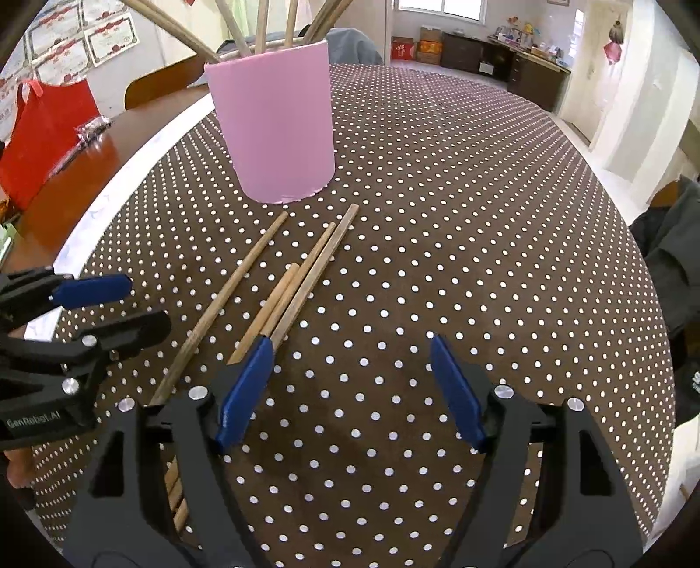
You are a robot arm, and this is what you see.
How far is the point at [228, 180] from where the picture was taken? I need it in centimetres. Round it.
21
how much farther is the point at [300, 333] compared to the point at [511, 410]
I need it in centimetres. Round it.
8
The point at [232, 343] is how far from the camera? I need it in centimetres. Round it.
13
What's the camera depth reading for the point at [132, 306]? I need it in centimetres. Round it.
14
Can you measure the point at [511, 410] to the point at [446, 133]? I need it in centimetres. Round it.
28
Could you check which is nearer to the camera, the point at [446, 133] or the point at [215, 288]?
point at [215, 288]
